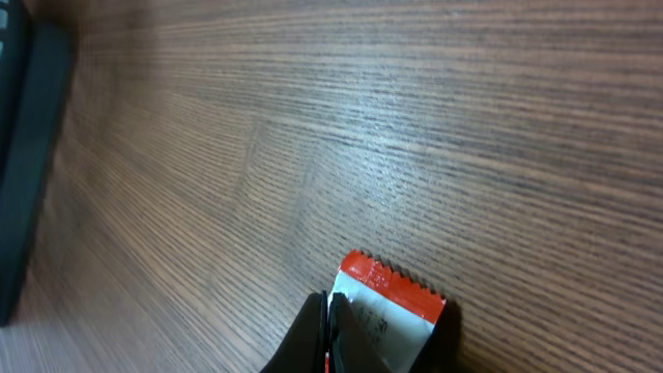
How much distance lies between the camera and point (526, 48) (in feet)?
0.286

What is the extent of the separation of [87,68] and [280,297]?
0.280 meters

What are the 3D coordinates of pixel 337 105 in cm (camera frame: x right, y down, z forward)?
(0.3, -2.9, 12.1)

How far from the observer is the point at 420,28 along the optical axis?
10.6 centimetres

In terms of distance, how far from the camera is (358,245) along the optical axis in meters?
0.110

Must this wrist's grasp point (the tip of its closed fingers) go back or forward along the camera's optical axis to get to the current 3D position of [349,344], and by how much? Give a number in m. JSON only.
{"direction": "back", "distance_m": 0.031}

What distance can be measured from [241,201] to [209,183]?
0.085 feet

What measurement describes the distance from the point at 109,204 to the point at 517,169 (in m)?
0.242

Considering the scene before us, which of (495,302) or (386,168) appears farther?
(386,168)

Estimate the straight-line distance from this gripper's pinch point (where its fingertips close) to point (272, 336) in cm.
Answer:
4.5

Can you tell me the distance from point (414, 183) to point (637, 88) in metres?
0.055

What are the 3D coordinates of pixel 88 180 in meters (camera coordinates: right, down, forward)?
(-0.182, -0.004, 0.253)

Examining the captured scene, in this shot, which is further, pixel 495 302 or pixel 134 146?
pixel 134 146

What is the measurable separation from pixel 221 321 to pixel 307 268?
0.179ft

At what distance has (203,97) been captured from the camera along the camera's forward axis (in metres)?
0.173

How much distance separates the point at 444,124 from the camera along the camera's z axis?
0.097 metres

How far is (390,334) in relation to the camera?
9.2 centimetres

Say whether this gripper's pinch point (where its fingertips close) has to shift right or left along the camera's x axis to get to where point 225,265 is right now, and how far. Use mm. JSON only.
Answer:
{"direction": "left", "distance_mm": 45}

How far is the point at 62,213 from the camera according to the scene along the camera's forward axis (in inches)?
10.94

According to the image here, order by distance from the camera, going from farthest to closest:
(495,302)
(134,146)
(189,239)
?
(134,146), (189,239), (495,302)

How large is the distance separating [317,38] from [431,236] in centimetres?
8.7

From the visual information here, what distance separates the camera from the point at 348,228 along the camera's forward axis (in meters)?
0.113

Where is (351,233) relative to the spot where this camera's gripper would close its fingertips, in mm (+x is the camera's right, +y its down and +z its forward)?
(8, -19, 17)

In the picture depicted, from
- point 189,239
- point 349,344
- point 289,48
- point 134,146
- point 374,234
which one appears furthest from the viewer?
point 134,146

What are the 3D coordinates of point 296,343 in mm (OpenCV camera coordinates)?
(-6, 30, 64)

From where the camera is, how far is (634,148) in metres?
0.072
